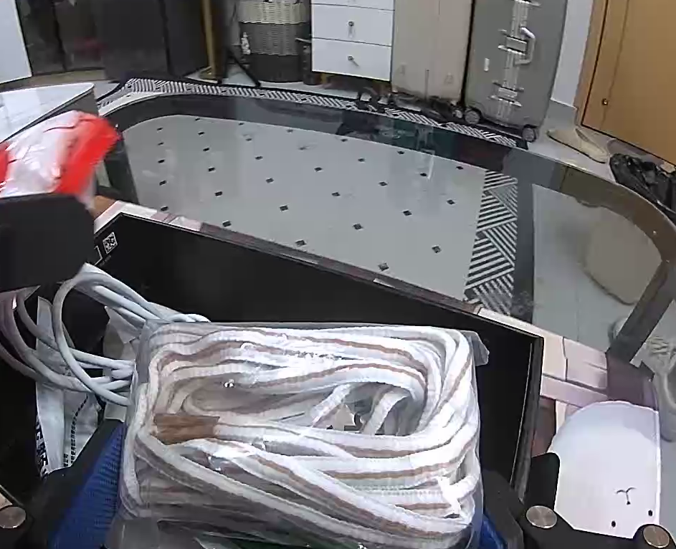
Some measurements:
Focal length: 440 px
The nearer to the camera, of the surface at 250,3 and the surface at 239,508, is the surface at 239,508.
From the lens, the surface at 534,145 is about 159.8 centimetres away.
From where the picture was taken, the surface at 319,269 is about 15.6 centimetres away.
The distance from the camera to the surface at 407,36 minus the distance to the surface at 302,116 comes out to 106.5 centimetres.
The surface at 543,398 lies at roughly 20.7 centimetres from the camera.
